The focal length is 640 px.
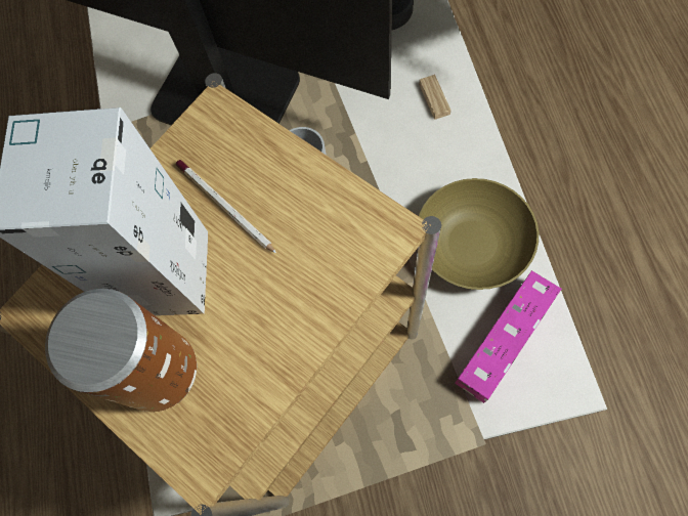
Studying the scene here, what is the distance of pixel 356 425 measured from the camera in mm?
873

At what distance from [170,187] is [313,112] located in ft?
2.083

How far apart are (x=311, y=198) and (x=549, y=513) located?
1166mm

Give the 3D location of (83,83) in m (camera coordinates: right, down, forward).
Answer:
(-0.787, -0.527, 1.877)

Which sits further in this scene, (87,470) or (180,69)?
(87,470)

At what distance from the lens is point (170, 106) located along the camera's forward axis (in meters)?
1.052

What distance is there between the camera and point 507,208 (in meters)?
0.943

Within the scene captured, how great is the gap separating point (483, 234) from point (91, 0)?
68.7 cm

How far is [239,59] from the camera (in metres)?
1.074

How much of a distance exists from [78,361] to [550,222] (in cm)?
144.1

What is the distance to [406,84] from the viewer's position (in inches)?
41.38

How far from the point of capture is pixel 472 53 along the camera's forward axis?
1.823 m

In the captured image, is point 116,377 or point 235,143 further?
point 235,143

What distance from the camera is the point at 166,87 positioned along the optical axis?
106.5cm

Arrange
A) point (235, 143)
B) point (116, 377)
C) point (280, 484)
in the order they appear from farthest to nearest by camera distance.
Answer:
point (280, 484) > point (235, 143) > point (116, 377)

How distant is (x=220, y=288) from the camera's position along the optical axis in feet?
1.709

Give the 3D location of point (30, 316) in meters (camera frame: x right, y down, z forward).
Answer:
(-0.265, 0.050, 0.522)

